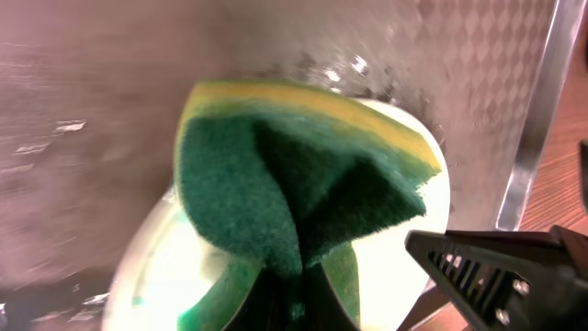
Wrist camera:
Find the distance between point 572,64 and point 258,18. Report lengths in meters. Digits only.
0.316
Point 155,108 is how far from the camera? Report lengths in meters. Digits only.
0.113
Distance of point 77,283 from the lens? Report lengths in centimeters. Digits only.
12.0
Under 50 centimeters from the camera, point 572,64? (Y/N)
Y
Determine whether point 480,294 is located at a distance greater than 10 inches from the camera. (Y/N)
N
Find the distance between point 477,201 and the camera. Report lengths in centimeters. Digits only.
26.6
